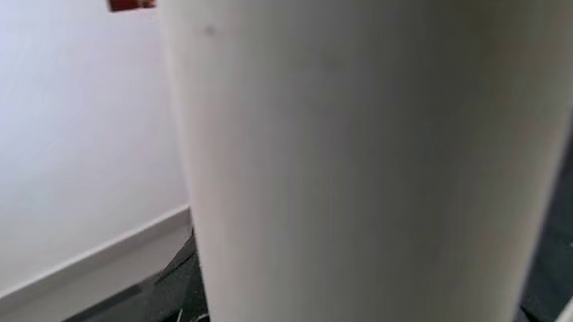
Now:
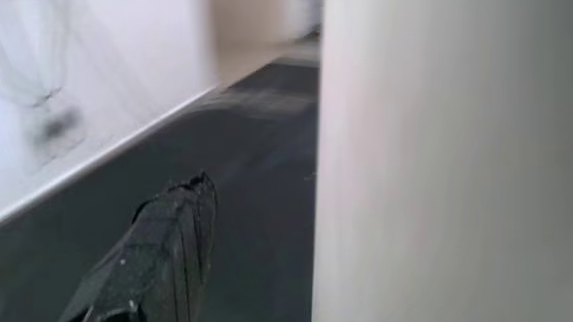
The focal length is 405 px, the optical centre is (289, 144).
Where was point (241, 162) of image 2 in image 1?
hidden
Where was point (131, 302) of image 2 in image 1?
moved
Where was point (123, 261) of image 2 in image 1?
on the gripper
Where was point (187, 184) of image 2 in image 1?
on the gripper
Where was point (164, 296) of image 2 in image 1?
on the gripper
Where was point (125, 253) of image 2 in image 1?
on the gripper
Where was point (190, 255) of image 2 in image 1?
on the gripper
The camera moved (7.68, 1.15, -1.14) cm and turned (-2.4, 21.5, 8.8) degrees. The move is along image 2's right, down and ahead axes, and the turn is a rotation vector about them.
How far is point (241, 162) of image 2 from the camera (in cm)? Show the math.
In image 1: hidden, so can't triangulate
Depth by eye ≈ 44.1 cm
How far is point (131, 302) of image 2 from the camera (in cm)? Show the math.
In image 1: it moved, so can't triangulate
Depth by eye ≈ 6.1 cm
